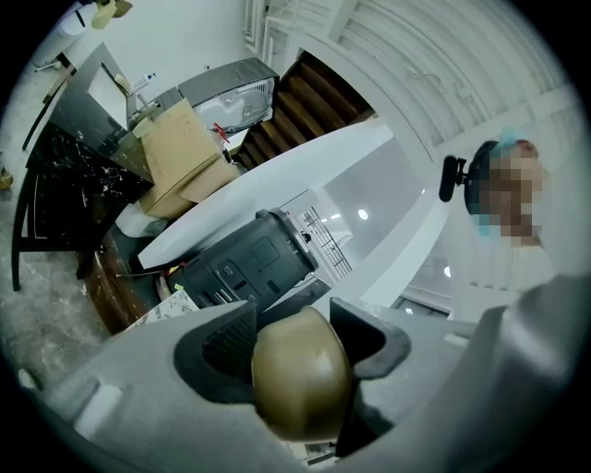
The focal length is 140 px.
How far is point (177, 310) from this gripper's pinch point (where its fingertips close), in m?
0.48

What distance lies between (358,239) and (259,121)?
17.830ft

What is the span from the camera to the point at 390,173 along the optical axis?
3467 mm

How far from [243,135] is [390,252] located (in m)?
2.92

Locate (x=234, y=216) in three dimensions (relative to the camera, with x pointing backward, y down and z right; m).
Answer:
(-1.015, -0.129, -0.463)

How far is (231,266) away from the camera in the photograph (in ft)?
2.58

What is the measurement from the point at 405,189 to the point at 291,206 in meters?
3.61

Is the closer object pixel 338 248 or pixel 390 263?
pixel 390 263

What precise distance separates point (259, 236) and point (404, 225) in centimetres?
103.8

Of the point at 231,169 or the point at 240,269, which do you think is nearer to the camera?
the point at 231,169

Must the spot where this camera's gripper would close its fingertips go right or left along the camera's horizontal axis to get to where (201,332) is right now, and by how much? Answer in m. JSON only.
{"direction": "left", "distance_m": 0.057}

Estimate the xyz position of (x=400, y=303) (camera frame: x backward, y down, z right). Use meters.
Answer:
(-4.756, 3.009, 4.533)

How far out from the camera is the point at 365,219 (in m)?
5.12

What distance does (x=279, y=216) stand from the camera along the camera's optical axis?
876 mm

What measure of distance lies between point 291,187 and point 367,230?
4826 millimetres

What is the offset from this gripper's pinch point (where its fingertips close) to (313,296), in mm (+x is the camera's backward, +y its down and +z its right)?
(-981, 467, 150)

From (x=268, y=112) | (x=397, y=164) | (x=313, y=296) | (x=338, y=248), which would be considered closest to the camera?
(x=313, y=296)

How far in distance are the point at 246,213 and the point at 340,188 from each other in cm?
482.7

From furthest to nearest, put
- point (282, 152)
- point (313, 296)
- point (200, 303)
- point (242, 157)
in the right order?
point (242, 157) → point (282, 152) → point (313, 296) → point (200, 303)

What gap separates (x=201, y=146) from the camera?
0.50 m

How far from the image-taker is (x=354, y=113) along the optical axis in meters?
1.23

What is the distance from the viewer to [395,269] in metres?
0.65

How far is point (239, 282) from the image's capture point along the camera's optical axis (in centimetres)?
79.6

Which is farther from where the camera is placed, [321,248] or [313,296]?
[321,248]

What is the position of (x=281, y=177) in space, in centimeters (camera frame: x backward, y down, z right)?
(-88.6, -37.0, -8.8)

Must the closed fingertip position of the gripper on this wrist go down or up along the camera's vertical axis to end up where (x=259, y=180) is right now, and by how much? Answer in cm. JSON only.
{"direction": "up", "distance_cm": 35.3}

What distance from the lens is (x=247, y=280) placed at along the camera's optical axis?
0.81 meters
